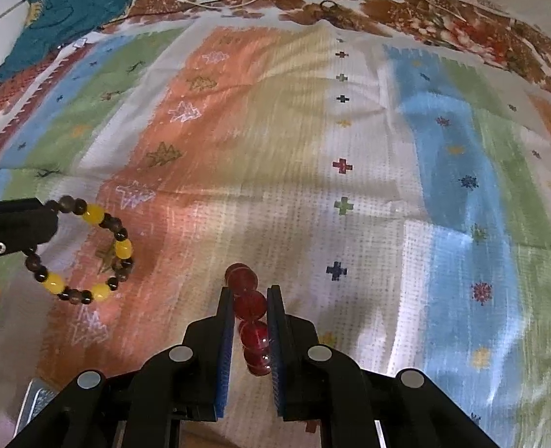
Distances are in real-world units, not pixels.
Question: Find the distance between the spot at pixel [28, 49] and the spot at pixel [167, 124].
Answer: 64.3 cm

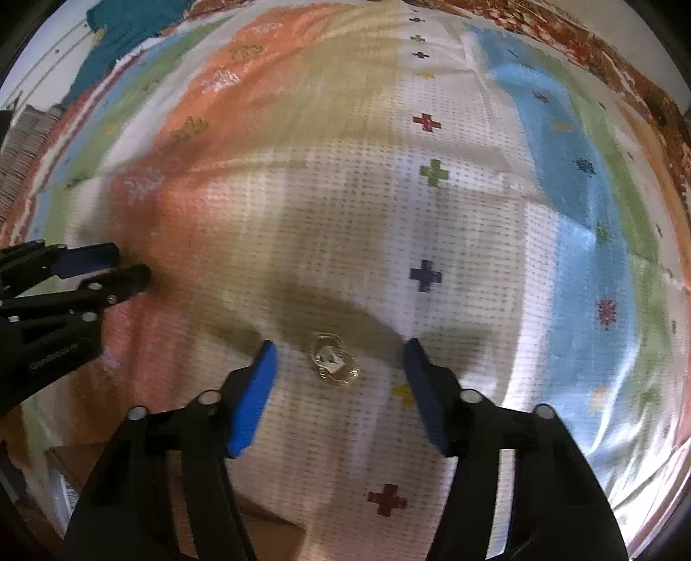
Question: Find the distance between the spot at pixel [370, 435] and the spot at pixel [564, 280].
Answer: 13.9 cm

